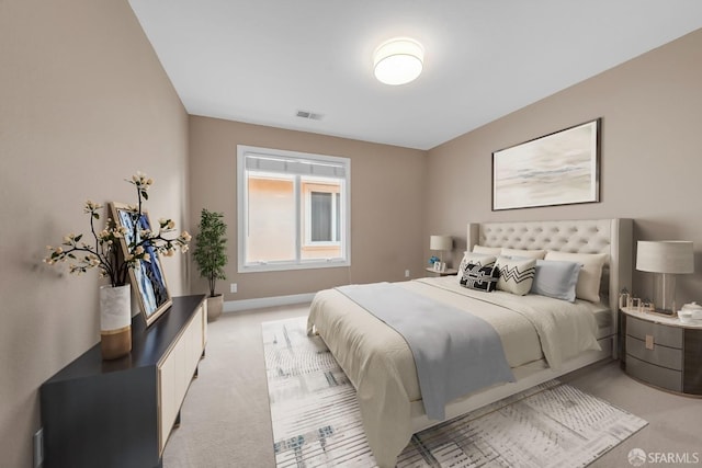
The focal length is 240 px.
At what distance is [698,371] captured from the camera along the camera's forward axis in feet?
5.66

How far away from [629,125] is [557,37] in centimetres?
116

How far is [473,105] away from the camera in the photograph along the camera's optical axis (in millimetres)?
3129

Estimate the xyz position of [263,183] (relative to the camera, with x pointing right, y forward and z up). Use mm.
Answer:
(-1403, 3893, 812)

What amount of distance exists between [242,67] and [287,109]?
0.83m

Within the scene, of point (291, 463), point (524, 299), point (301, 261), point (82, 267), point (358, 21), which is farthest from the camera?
point (301, 261)

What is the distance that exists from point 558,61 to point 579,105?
0.66 m

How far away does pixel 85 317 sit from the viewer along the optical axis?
1.27 metres

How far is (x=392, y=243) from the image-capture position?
15.4 feet

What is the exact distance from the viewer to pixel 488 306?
2.02m

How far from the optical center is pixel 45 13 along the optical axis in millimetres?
1032

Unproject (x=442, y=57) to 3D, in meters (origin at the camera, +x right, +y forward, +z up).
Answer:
(0.84, 2.22, 1.62)

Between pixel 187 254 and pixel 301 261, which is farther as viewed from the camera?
pixel 301 261

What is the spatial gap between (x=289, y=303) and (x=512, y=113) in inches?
171

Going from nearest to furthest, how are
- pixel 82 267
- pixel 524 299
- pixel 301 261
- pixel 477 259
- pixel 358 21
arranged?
pixel 82 267 < pixel 358 21 < pixel 524 299 < pixel 477 259 < pixel 301 261

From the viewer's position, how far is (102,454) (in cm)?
101

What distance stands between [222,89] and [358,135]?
2111 mm

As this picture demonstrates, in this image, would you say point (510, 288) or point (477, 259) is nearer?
point (510, 288)

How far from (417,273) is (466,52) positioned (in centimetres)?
368

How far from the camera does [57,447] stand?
0.97 m

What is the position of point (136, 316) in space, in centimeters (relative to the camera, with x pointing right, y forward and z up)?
(-148, 167, -57)

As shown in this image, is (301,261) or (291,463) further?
(301,261)

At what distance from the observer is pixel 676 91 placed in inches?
80.9
